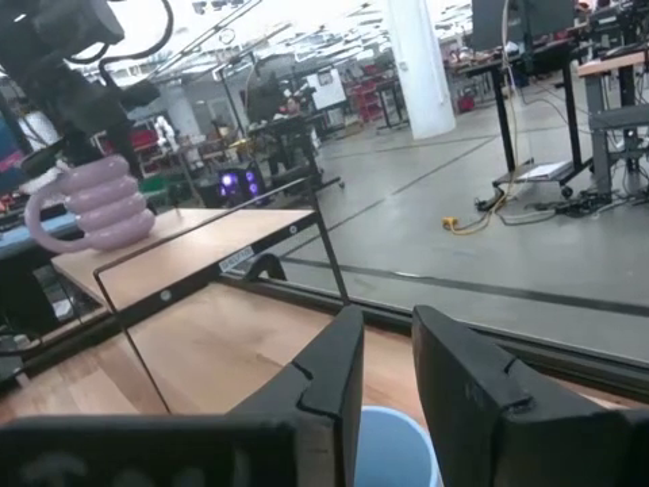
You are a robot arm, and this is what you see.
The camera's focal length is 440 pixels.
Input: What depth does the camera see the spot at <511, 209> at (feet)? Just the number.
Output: 10.4
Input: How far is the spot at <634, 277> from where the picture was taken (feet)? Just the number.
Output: 6.2
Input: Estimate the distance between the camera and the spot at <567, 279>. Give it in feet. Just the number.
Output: 6.8
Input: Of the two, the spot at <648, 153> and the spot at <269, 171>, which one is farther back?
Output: spot at <269, 171>
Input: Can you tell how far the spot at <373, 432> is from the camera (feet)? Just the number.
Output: 0.8
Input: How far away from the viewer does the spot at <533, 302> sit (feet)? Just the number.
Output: 6.5
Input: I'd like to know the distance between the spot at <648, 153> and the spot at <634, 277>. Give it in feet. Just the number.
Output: 3.1
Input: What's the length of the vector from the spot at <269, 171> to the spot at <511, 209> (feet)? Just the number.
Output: 9.3
